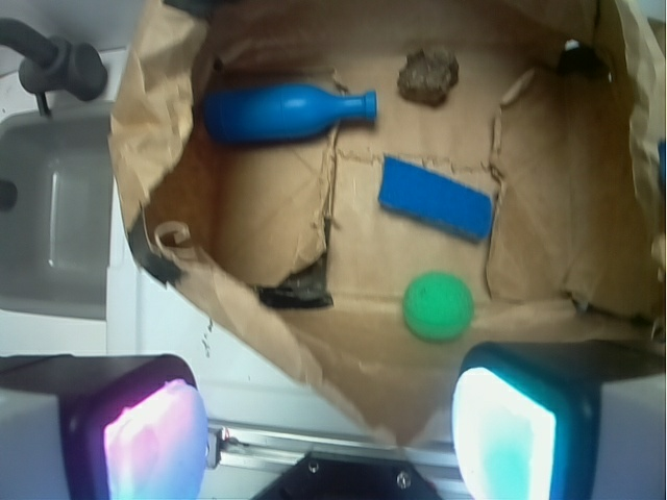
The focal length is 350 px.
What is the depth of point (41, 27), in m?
0.246
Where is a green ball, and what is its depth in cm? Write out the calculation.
Location: (438, 305)
Edge pixels: (402, 306), (473, 306)
Apparent size = 473 − 402 = 71 px
Real size ≈ 4.0 cm
Distance from the camera = focal length × real size ÷ apparent size = 350 × 4.0 ÷ 71 = 19.7 cm
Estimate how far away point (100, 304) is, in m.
0.286
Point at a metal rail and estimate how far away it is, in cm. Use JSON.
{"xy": [312, 447], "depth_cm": 23.7}
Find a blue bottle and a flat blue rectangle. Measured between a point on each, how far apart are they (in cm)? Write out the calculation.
Blue bottle: pixel (275, 114), depth ≈ 21.5 cm
Flat blue rectangle: pixel (436, 198), depth ≈ 20.6 cm
Difference in the image plane ≈ 11.2 cm
Depth difference = 21.5 − 20.6 = 0.9 cm
Straight-line distance = √(difference in the image plane² + depth difference²) = √(11.2² + 0.9²) = 11.2 cm
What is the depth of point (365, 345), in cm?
19.6
